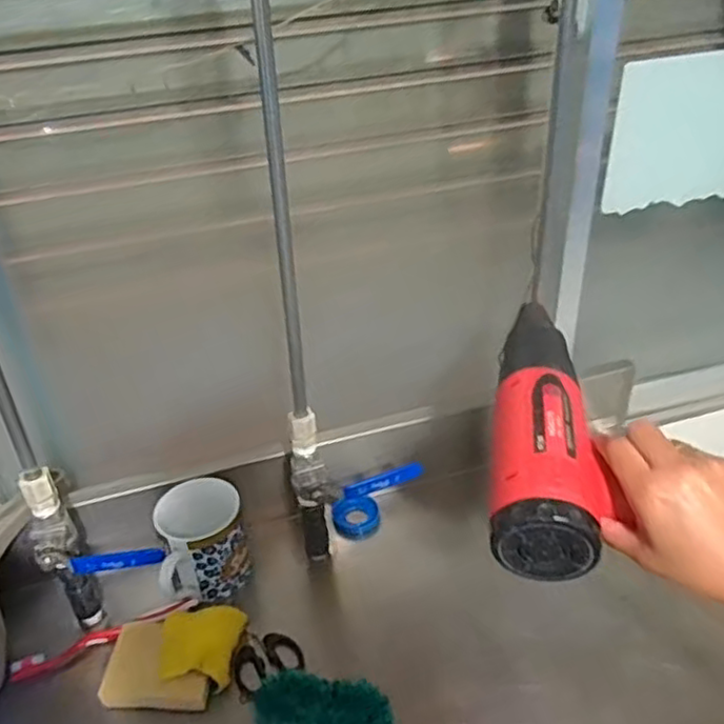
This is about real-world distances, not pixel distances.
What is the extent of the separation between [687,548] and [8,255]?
2.525ft

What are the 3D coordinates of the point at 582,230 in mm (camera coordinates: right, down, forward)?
(254, -152, 797)

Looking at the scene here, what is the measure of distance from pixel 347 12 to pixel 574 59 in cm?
28.2

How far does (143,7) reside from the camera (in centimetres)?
79.4

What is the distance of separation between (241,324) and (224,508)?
32.0 cm

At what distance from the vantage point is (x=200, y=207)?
3.011ft

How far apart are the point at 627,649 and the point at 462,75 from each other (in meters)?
0.701

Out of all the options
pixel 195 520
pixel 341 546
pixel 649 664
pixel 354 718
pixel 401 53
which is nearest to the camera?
pixel 354 718

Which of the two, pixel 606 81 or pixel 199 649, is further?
pixel 606 81

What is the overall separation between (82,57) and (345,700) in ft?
2.454

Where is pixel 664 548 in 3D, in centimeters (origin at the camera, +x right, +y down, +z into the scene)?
(19.1, 11.8, 44.5)

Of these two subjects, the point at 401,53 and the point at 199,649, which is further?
the point at 401,53

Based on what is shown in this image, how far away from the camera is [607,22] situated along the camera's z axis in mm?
673

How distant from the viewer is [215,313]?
96.3 centimetres

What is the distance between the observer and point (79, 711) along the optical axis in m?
0.648

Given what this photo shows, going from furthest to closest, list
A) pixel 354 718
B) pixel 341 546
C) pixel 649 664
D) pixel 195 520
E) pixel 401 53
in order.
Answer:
pixel 401 53
pixel 341 546
pixel 195 520
pixel 649 664
pixel 354 718

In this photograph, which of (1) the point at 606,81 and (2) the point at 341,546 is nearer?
(1) the point at 606,81

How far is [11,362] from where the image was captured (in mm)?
729

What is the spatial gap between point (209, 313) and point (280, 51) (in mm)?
360

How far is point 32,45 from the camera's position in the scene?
767 millimetres

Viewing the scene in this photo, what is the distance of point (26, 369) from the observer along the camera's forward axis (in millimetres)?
747

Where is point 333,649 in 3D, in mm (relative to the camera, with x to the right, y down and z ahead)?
(-35, 340, 819)

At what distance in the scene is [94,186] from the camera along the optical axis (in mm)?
857
